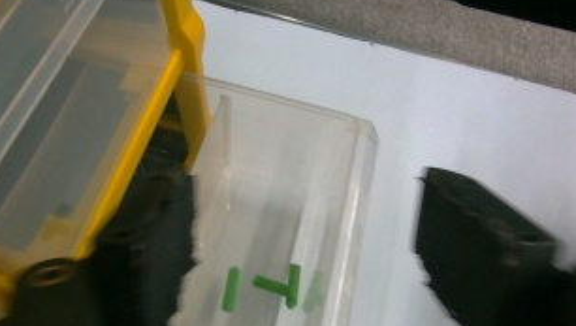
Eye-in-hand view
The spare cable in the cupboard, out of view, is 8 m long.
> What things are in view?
Clear bin, green sticks, yellow-framed unit, white surface, black gripper fingers
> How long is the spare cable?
The spare cable is 8 m long.
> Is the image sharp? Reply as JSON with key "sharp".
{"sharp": false}
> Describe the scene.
A clear plastic drawer or bin sits on a white surface, with a few small green sticks inside it. To the left is a yellow-framed unit with clear plastic parts. Dark gripper fingers show at the lower left and right.
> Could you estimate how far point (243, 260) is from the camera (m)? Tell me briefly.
Maybe 0.264 m.
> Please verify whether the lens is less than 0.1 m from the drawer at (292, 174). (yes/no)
no
